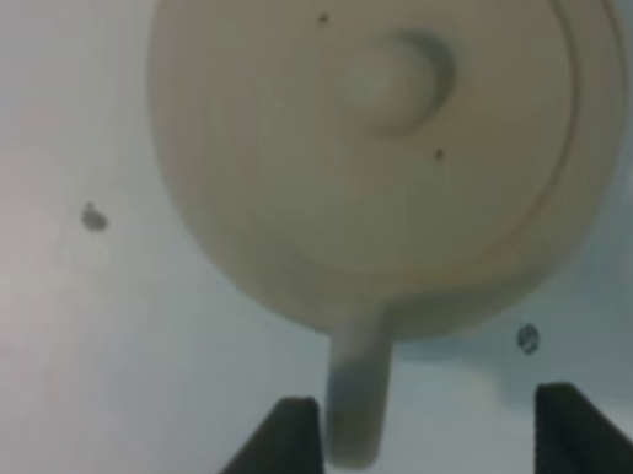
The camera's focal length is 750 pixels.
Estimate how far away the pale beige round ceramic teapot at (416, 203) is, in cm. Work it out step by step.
Physical size ≈ 10.4 cm
Edges: (176, 203), (600, 203)
Size in the image = 600 − 176 = 424 px
Distance = focal length × physical size / size in the image = 750 × 10.4 / 424 = 18.4 cm
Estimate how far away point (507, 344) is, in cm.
19.6
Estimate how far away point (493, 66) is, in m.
0.174
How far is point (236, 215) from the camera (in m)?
0.180
